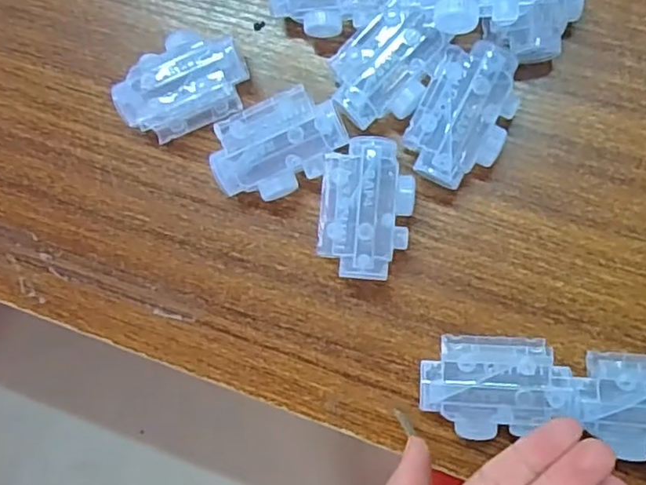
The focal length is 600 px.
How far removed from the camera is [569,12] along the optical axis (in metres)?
0.288

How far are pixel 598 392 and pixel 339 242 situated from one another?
0.453 feet

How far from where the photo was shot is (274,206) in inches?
12.86

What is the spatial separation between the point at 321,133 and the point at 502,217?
0.334ft

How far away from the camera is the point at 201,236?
0.334m

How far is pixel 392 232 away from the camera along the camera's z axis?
295 mm

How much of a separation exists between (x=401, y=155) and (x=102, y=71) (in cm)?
17.9

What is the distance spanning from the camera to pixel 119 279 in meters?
0.341

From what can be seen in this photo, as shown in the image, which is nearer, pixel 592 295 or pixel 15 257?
pixel 592 295

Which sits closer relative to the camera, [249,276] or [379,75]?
[379,75]

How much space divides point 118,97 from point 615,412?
11.36 inches

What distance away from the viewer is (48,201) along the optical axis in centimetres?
35.0

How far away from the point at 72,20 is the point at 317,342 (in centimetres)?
23.3

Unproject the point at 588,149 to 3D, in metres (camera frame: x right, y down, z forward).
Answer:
(0.134, -0.047, 0.302)

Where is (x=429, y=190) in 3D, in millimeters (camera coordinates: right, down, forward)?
(56, -27, 314)

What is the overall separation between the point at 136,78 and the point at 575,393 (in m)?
0.270

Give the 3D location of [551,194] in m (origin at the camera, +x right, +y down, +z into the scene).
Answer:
(0.117, -0.025, 0.304)

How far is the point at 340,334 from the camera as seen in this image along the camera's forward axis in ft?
1.045

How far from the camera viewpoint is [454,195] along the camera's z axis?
313 millimetres

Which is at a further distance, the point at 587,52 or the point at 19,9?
the point at 19,9

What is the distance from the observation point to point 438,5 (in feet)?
0.886
